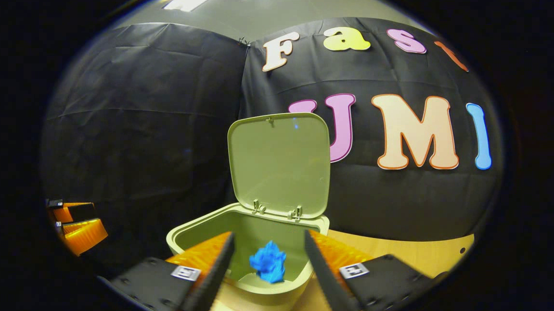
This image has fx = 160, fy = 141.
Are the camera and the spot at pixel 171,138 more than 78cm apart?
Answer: No
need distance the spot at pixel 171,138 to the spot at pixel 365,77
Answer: 89.5cm
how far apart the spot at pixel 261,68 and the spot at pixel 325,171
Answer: Best guess: 86.0cm.
